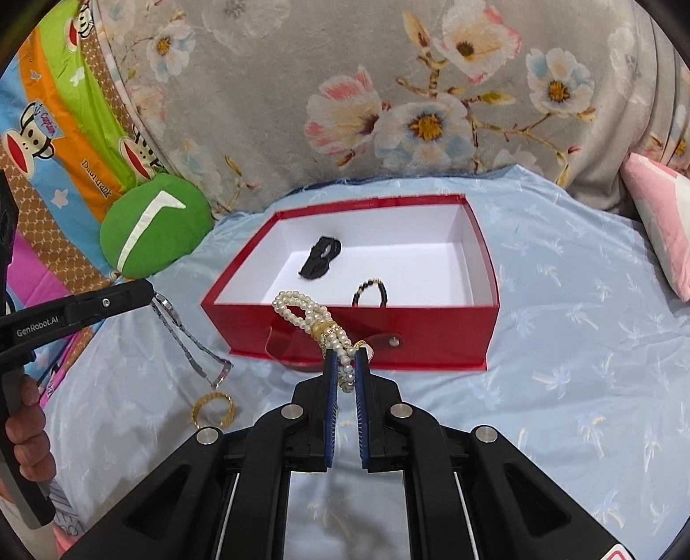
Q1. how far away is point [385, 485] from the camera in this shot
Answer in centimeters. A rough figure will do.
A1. roughly 18 centimeters

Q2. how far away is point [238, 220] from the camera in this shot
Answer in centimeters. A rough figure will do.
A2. roughly 69 centimeters

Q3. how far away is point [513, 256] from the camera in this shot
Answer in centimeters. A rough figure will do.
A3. roughly 38 centimeters

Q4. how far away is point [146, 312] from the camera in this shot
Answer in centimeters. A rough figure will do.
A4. roughly 49 centimeters

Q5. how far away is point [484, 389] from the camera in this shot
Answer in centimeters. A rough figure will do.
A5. roughly 23 centimeters

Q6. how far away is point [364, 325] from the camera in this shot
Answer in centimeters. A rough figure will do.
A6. roughly 25 centimeters

